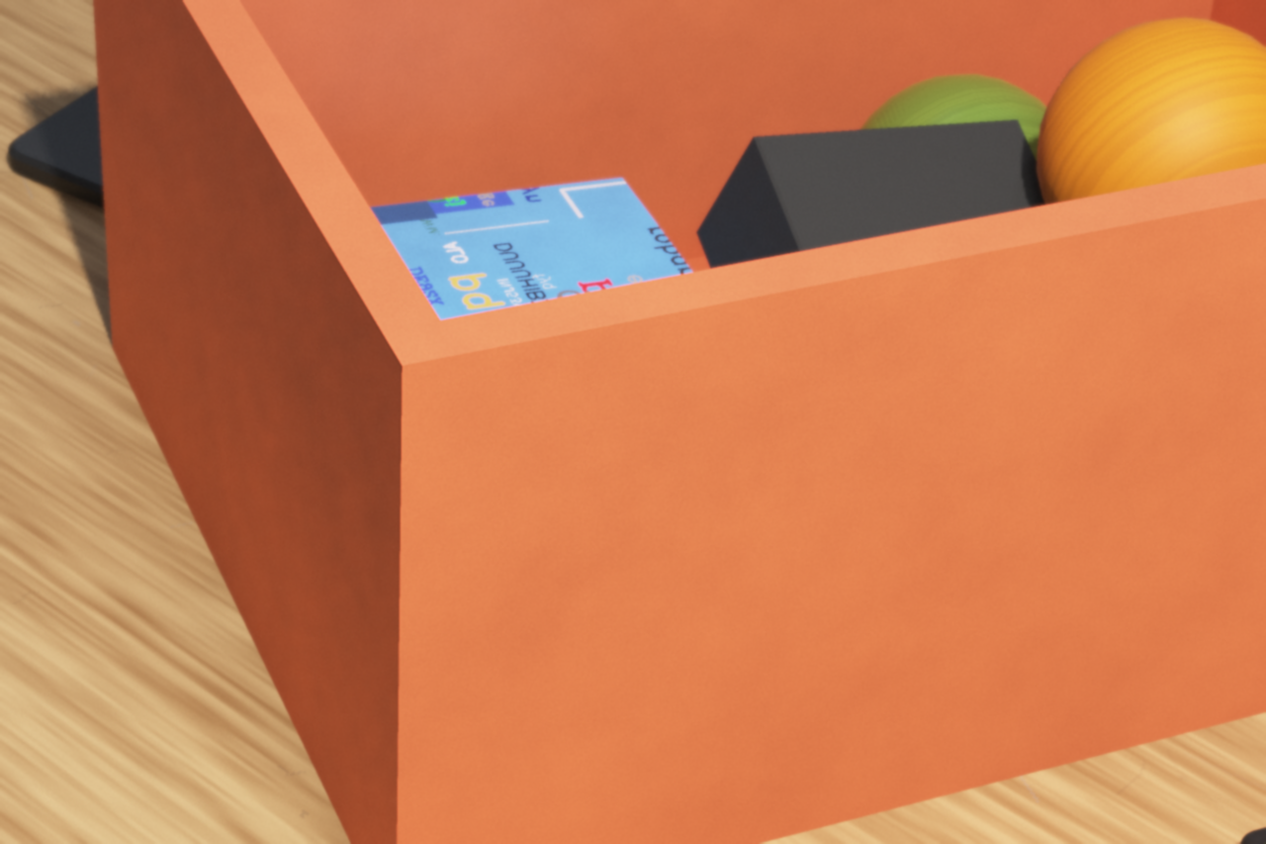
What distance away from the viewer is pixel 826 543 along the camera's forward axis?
738 millimetres

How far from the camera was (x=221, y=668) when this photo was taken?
2.736 ft

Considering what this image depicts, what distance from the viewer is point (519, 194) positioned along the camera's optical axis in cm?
91.3

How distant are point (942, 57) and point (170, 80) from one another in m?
0.286

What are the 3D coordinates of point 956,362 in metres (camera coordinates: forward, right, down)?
(0.721, 0.074, -0.014)

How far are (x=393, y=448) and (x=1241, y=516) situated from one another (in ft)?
0.774

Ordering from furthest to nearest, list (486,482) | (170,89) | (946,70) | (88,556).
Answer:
(946,70) > (88,556) > (170,89) > (486,482)

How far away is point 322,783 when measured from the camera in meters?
0.799

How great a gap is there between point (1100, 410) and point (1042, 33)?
0.282m

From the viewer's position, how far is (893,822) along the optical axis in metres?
0.800

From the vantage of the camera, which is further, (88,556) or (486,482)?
(88,556)

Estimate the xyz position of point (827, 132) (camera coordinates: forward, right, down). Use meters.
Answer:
(0.859, 0.053, -0.079)

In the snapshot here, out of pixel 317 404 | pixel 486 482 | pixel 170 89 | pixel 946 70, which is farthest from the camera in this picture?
pixel 946 70

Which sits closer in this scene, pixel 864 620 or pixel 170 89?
pixel 864 620

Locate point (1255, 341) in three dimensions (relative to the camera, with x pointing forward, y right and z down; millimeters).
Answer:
(756, 150, -19)

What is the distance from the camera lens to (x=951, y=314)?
2.335 feet

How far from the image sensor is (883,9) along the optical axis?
38.27 inches

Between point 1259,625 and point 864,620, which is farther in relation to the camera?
point 1259,625

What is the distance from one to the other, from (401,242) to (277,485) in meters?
0.123

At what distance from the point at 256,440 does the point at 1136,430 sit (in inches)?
8.66

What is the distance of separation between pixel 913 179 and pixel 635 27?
121 millimetres

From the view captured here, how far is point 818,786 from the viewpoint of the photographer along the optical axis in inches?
31.00

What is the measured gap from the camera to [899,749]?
2.597 ft
